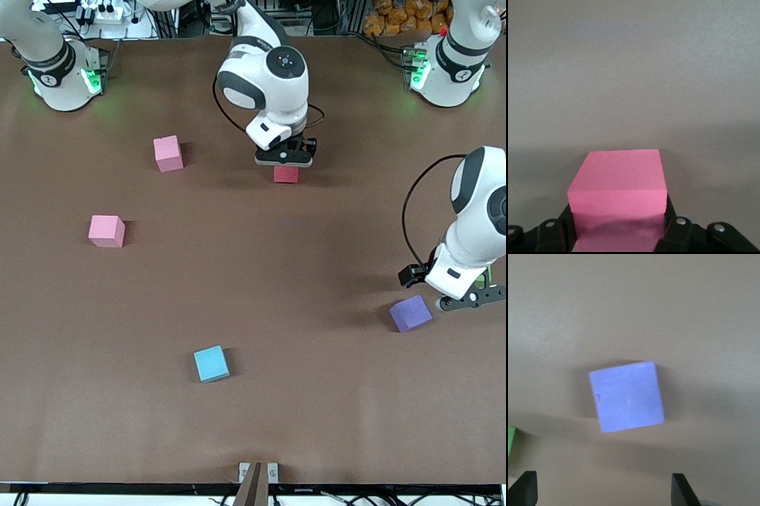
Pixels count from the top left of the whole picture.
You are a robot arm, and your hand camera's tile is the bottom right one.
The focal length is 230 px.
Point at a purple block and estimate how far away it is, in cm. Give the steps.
Position in the image: (627, 397)
Endpoints: (595, 402), (659, 391)
Size in pixels = √((659 − 595)² + (402 − 391)²) = 65 px
True size ≈ 6.0 cm
Depth = focal length × true size / size in pixels = 230 × 6.0 / 65 = 21.2 cm
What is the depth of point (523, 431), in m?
0.28
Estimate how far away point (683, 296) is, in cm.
25.1
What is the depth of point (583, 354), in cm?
26.1
